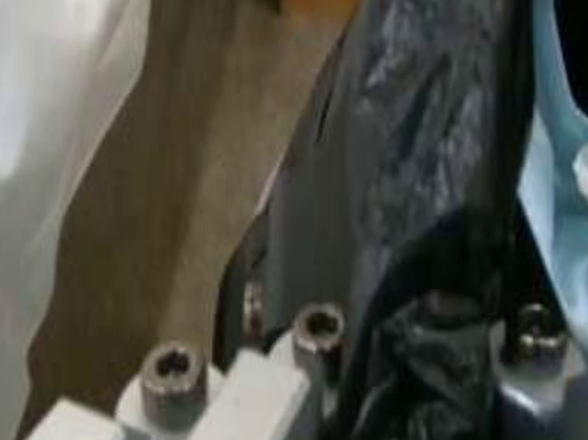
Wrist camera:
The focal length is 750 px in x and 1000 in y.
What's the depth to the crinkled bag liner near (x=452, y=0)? Approx. 107 mm
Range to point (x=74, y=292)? Approx. 660 mm
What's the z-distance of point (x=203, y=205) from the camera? Approx. 716 mm
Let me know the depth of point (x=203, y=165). Approx. 737 mm
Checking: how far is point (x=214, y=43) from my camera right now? Approx. 812 mm
